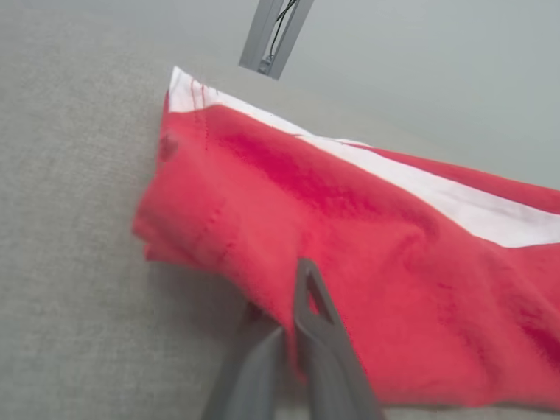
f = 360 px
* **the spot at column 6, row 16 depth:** 8in
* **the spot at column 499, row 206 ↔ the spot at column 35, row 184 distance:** 10in
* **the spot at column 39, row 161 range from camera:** 6in
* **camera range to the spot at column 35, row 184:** 5in
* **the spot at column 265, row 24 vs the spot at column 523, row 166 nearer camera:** the spot at column 265, row 24
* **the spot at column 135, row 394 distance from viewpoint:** 4in
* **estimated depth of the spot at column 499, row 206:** 9in
